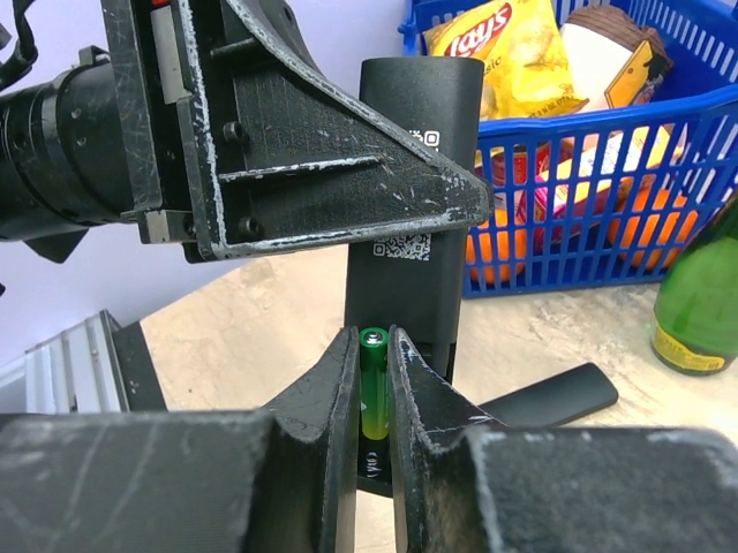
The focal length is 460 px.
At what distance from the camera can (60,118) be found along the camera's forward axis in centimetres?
15.0

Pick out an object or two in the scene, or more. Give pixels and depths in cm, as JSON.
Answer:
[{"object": "battery", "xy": [373, 386], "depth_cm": 13.8}]

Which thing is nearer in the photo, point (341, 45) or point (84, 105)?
point (84, 105)

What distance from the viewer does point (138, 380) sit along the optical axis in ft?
1.592

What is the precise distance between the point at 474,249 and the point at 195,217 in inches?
12.06

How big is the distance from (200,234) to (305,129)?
0.146 feet

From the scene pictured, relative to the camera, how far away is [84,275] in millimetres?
525

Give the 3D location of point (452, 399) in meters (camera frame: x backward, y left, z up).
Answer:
(-0.087, -0.014, -0.022)

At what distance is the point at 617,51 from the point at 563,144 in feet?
0.561

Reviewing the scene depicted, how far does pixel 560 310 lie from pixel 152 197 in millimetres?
392

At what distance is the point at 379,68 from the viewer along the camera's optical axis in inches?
5.48

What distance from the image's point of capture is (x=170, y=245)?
55.9 cm

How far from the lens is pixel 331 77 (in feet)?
1.824

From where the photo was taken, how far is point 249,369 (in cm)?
45.9

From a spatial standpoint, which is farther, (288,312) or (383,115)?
(288,312)

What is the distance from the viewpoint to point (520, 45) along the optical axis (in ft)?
1.459

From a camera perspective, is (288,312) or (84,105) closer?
(84,105)

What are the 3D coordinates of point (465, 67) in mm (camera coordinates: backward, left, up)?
(-134, -26, 64)
